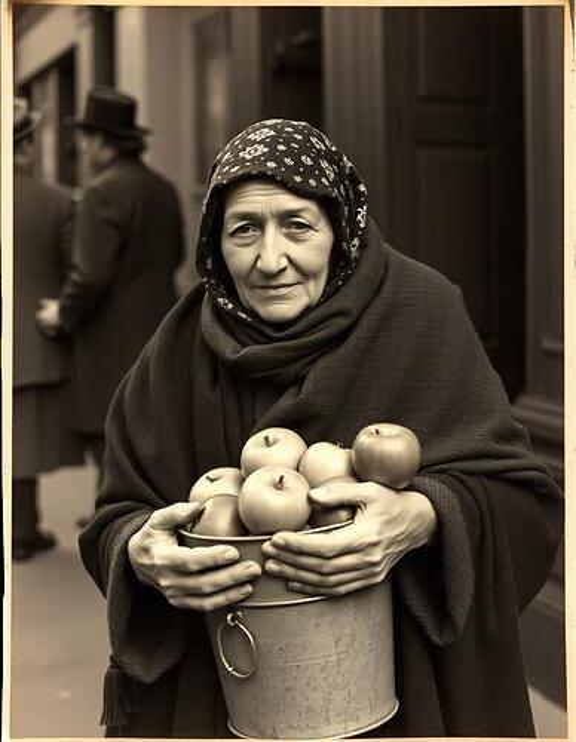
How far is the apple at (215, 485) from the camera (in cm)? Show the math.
Endpoints: (189, 492), (243, 481)
Actual size ≈ 6.4 cm
Size in the image = √((243 - 189)² + (492 - 481)²) = 55 px
Focal length ≈ 1560 px
Depth = focal length × actual size / size in the image = 1560 × 6.4 / 55 = 181.5 cm
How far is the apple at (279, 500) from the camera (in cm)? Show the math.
Endpoints: (237, 505), (310, 505)
Actual size ≈ 8.1 cm
Size in the image = 310 - 237 = 73 px
Depth = focal length × actual size / size in the image = 1560 × 8.1 / 73 = 173.1 cm
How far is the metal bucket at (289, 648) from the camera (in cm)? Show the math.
Endpoints: (181, 531), (395, 713)
Actual size ≈ 31.8 cm
Size in the image = √((395 - 181)² + (713 - 531)²) = 281 px
Depth = focal length × actual size / size in the image = 1560 × 31.8 / 281 = 176.5 cm
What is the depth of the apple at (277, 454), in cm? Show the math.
Endpoints: (240, 457), (307, 447)
Actual size ≈ 7.8 cm
Size in the image = √((307 - 240)² + (457 - 447)²) = 68 px
Depth = focal length × actual size / size in the image = 1560 × 7.8 / 68 = 178.9 cm
